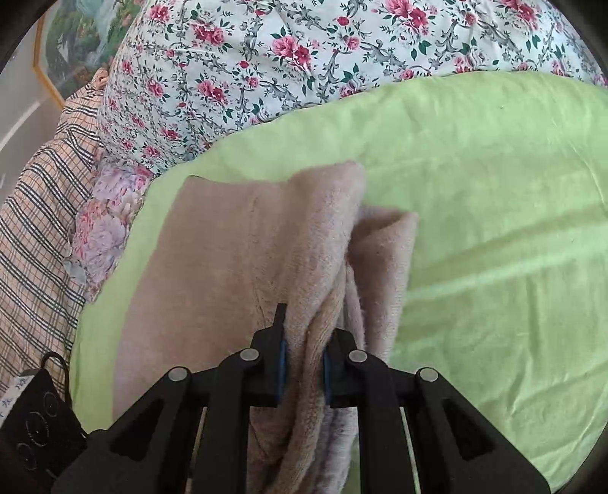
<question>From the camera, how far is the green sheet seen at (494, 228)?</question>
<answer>about 10.8 centimeters</answer>
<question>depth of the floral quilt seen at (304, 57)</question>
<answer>about 20.9 centimeters</answer>
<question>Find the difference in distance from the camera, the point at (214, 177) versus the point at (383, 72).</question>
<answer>about 13.5 centimeters</answer>
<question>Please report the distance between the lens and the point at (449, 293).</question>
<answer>about 11.4 centimeters</answer>
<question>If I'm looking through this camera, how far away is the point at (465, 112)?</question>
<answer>about 13.8 centimeters</answer>
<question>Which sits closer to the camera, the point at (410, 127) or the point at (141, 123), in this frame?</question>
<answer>the point at (410, 127)</answer>
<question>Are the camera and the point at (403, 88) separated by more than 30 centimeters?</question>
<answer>no</answer>
